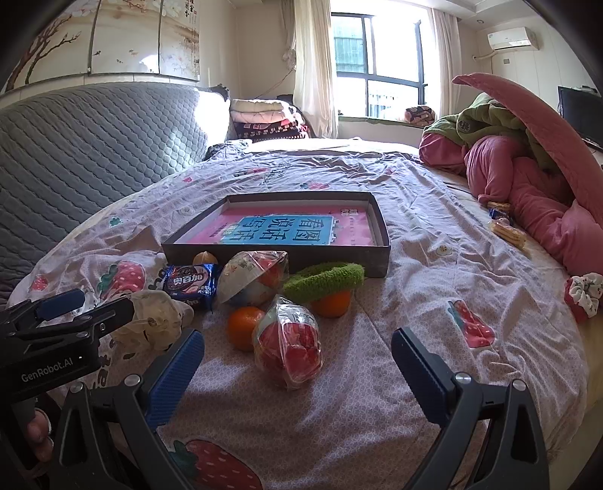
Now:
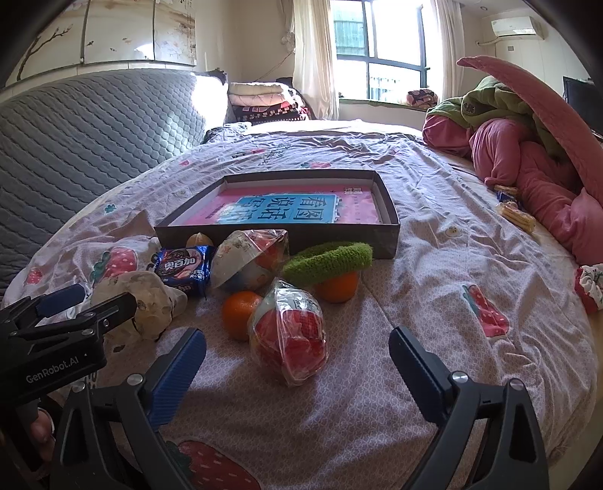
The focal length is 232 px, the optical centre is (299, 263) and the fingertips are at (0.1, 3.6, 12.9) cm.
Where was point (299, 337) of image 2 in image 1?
[297, 346]
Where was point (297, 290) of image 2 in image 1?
[295, 306]
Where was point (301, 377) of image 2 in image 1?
[299, 380]
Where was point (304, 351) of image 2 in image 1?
[302, 358]
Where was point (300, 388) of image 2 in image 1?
[297, 392]
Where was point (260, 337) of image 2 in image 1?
[264, 346]
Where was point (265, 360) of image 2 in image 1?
[267, 366]
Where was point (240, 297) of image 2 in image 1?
[244, 311]
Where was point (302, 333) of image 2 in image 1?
[300, 342]
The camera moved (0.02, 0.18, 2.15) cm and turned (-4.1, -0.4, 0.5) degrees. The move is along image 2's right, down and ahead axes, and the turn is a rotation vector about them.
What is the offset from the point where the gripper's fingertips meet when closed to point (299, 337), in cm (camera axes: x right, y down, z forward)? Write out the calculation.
Same point in image 1: (297, 346)
Lens distortion: small
Corrected for the turn = (297, 346) rotated by (4.1, 0.4, -0.5) degrees = (299, 328)
Shift in y = 328 - 337 = -9 px, too small to triangulate
Estimated depth ≈ 11.6 cm
Right of the camera = (x - centre x) * depth / focal length = (299 - 299) * 11.6 / 232 = 0.0 cm
Down from the camera = (y - centre y) * depth / focal length = (337 - 263) * 11.6 / 232 = 3.7 cm
From the fingertips = (right, down, depth) - fingertips = (0.0, 3.7, 11.6) - (0.1, 3.6, 12.9) = (-0.1, 0.1, -1.3) cm
Between the fingers? yes
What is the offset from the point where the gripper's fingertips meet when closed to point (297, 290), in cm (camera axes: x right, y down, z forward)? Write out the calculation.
Same point in image 1: (295, 306)
Lens distortion: small
Corrected for the turn = (295, 306) rotated by (4.1, 0.4, -0.5) degrees = (297, 289)
Shift in y = 289 - 290 = -1 px, too small to triangulate
Estimated depth ≈ 14.6 cm
Right of the camera = (x - centre x) * depth / focal length = (297 - 299) * 14.6 / 232 = -0.1 cm
Down from the camera = (y - centre y) * depth / focal length = (290 - 263) * 14.6 / 232 = 1.7 cm
From the fingertips = (right, down, depth) - fingertips = (-0.1, 1.7, 14.6) - (0.1, 3.6, 12.9) = (-0.2, -1.9, 1.7) cm
Between the fingers? no
